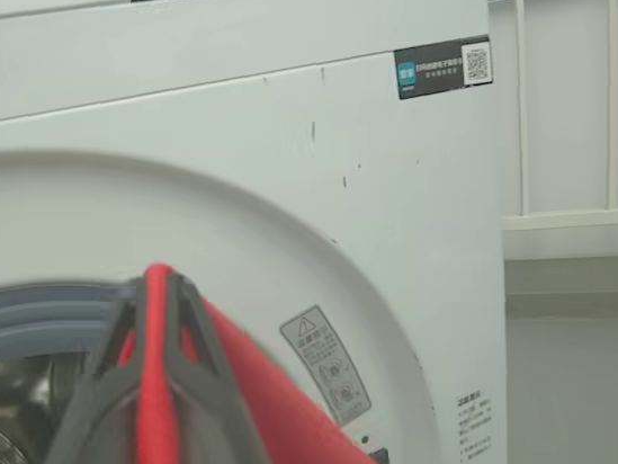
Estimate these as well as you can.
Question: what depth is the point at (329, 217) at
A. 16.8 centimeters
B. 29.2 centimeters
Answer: B

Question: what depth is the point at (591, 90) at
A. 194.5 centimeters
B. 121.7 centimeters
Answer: A

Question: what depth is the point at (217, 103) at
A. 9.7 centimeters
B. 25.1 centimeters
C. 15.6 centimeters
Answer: B

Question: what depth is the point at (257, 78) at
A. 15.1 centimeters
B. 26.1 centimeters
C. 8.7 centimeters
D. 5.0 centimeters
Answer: B

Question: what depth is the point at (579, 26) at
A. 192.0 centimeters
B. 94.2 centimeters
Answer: A

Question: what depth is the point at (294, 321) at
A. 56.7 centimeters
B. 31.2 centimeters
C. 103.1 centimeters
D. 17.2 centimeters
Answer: B

